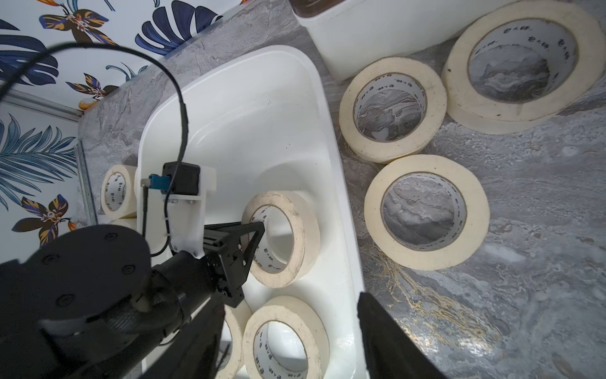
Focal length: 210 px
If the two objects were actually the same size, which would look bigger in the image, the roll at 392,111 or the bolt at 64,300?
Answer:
the bolt
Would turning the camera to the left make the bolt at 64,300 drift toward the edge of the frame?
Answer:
no
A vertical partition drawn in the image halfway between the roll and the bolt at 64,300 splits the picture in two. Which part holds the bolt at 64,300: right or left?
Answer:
left
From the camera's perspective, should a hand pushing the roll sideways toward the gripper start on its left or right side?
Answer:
right
